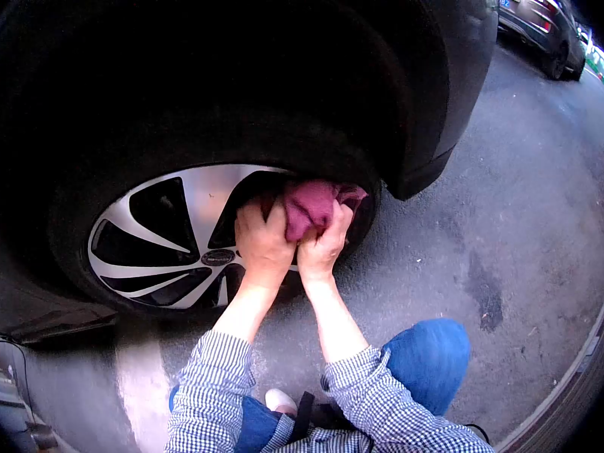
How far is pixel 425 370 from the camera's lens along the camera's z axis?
0.240 metres

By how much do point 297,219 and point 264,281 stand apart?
0.328ft

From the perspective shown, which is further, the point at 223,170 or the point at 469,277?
the point at 469,277

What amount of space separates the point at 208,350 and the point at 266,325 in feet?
1.499

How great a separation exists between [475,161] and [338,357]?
100.9cm

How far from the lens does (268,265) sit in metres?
0.305

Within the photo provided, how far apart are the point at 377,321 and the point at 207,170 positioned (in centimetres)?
62.5

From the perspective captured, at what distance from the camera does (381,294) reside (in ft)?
2.197

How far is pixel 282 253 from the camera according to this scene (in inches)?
12.08

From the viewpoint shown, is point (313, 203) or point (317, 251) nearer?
point (313, 203)

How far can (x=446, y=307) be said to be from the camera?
1.974 ft

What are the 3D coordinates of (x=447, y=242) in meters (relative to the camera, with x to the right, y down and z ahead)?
(0.509, 0.059, 0.695)

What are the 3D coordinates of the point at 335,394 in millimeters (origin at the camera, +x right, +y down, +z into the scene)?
(53, 249, 277)

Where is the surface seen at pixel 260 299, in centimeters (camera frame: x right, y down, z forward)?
(-5.7, 10.3, 31.0)

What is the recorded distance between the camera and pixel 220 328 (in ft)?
0.936

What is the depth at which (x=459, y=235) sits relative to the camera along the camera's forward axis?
692 mm

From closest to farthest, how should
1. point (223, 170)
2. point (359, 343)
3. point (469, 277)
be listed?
point (223, 170), point (359, 343), point (469, 277)

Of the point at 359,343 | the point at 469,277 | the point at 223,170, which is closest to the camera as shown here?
the point at 223,170

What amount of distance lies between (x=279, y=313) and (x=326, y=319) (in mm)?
415

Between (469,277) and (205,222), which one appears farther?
(469,277)

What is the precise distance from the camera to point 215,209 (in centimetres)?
29.1

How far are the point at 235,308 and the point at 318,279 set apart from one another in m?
0.127

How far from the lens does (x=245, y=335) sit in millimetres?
289
